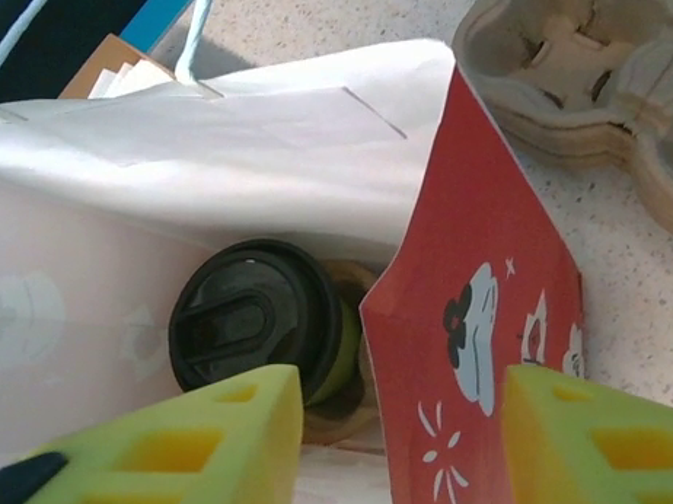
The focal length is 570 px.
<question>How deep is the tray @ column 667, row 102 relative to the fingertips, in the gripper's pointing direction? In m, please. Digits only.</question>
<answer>0.186</answer>
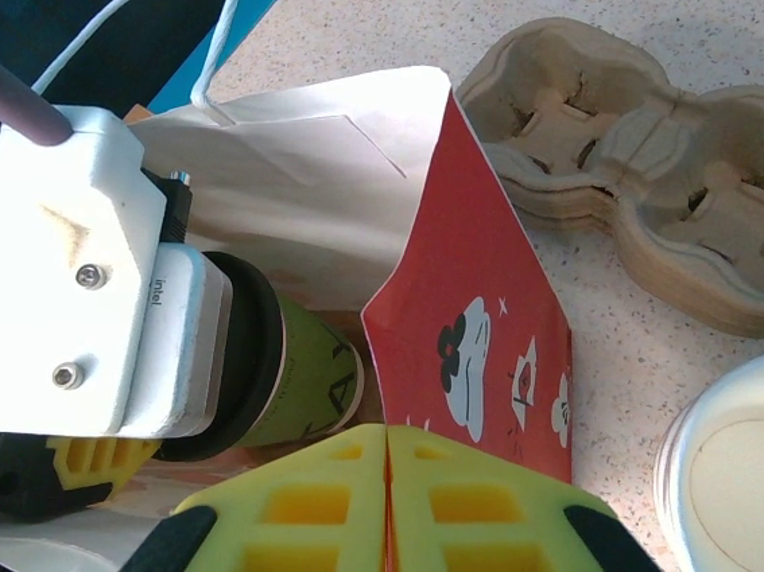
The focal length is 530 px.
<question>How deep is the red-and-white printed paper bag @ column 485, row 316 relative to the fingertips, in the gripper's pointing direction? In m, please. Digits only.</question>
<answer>0.062</answer>
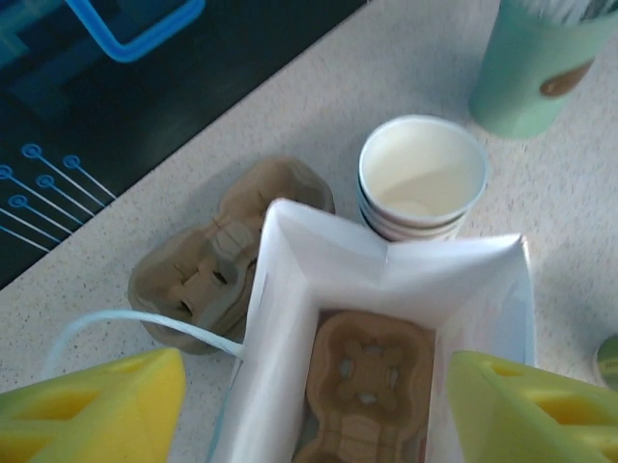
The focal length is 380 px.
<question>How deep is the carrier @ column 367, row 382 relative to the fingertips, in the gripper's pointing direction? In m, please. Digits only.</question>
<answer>0.193</answer>
